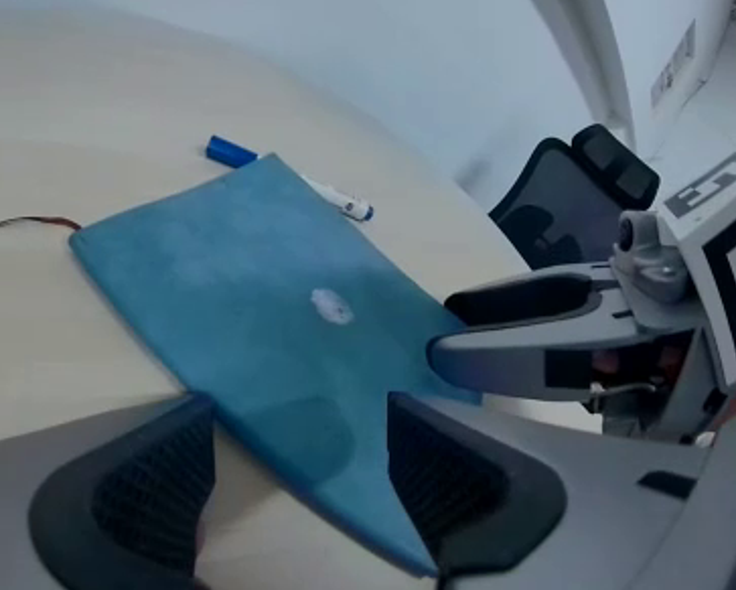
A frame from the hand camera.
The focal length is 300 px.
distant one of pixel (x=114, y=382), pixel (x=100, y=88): pixel (x=100, y=88)
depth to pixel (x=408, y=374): 17 centimeters
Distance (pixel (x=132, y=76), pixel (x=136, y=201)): 22 centimeters
